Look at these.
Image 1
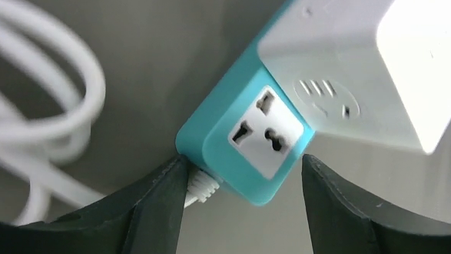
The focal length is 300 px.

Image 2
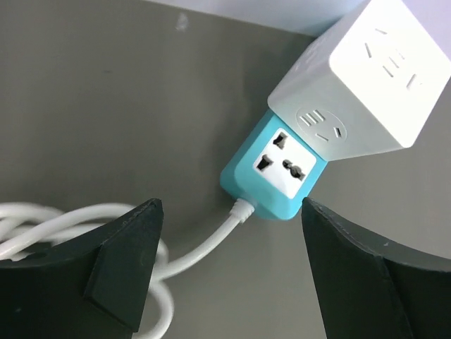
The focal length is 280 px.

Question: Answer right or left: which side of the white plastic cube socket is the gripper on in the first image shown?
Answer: Left.

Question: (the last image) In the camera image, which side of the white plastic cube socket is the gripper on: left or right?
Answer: Left.

